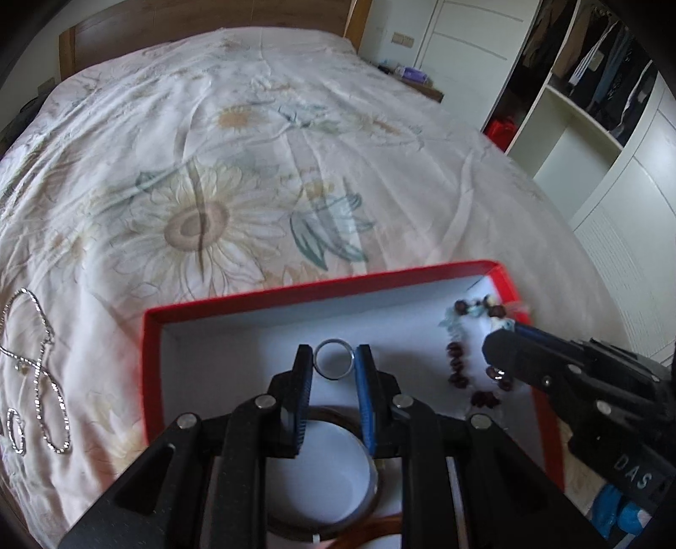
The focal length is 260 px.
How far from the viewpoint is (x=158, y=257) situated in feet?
0.46

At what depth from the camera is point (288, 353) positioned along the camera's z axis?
13.1 centimetres

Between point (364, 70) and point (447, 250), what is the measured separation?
2.686 ft

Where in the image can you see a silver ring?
(333,359)

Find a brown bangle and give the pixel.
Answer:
[338,485]

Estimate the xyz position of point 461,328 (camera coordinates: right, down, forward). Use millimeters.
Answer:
(84, 29, 156)

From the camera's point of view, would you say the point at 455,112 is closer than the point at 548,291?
No

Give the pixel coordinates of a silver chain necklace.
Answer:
(38, 372)

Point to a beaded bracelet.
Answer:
(458,372)

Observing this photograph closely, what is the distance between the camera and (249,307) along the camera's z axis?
113 mm

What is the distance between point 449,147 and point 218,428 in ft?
1.34

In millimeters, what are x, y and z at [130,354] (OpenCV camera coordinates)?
(-113, 39, 107)

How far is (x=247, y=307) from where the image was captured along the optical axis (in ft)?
0.37

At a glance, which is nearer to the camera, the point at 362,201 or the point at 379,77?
the point at 362,201

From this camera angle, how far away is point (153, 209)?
16.3 centimetres

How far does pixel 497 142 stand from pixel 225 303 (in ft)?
5.21

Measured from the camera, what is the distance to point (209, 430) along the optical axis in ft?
0.22

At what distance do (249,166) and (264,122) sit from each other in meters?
0.11

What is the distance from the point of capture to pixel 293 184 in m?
0.20

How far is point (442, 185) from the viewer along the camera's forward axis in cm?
24.0

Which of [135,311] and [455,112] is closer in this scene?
[135,311]

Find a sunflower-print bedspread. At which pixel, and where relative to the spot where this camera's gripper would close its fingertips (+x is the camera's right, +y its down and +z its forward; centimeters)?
(237, 139), offset (-10.4, -19.0, 10.3)

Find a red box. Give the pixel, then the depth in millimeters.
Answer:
(152, 338), 93 millimeters
